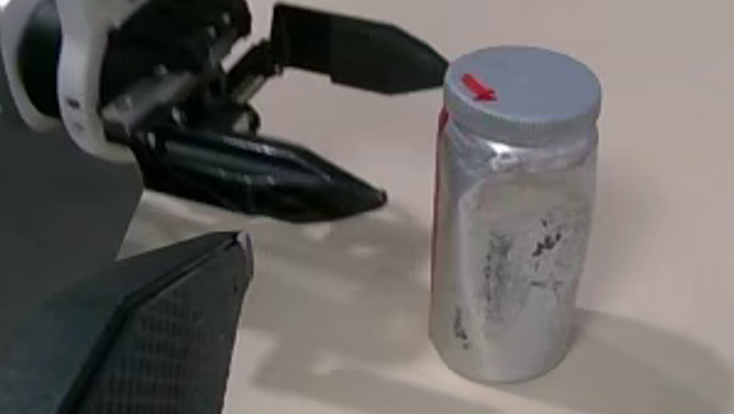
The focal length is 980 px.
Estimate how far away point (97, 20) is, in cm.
31.9
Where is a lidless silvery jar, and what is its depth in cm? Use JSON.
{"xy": [518, 121], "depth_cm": 29.7}
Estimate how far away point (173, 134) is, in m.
0.315
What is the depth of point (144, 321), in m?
0.074
